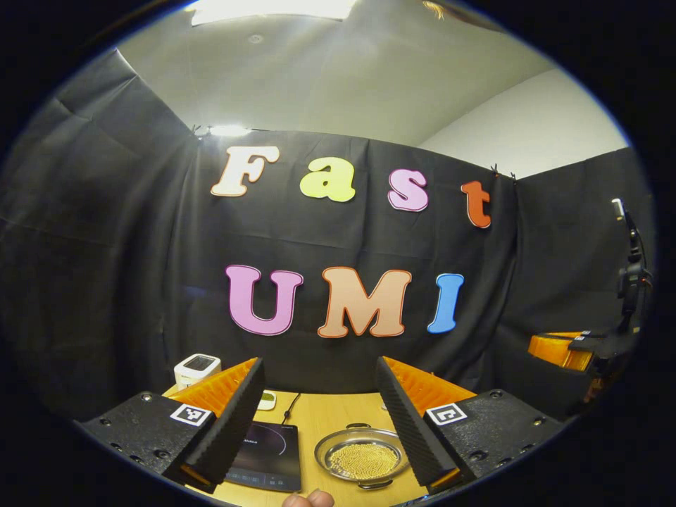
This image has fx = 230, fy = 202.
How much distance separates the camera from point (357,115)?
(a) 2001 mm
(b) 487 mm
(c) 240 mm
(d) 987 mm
a
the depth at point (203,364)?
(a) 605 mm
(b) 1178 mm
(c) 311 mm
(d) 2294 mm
a
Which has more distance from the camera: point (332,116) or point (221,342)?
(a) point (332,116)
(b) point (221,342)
a
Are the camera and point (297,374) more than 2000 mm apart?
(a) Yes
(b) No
b
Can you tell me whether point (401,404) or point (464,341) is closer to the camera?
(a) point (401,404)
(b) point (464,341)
a
